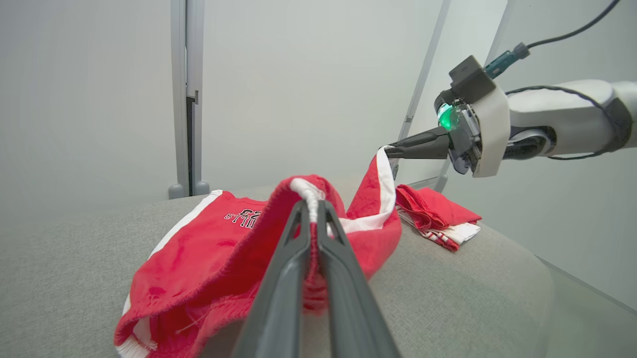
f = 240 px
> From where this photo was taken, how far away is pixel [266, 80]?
Close to 28.8 in.
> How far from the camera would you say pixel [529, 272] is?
It's roughly 16.1 in from the lens.
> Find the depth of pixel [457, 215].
Depth: 19.1 in.
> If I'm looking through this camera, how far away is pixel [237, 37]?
Roughly 24.7 in.
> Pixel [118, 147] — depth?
That's 22.5 in.
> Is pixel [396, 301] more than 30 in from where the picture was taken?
nope
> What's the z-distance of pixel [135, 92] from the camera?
21.5 in, roughly.
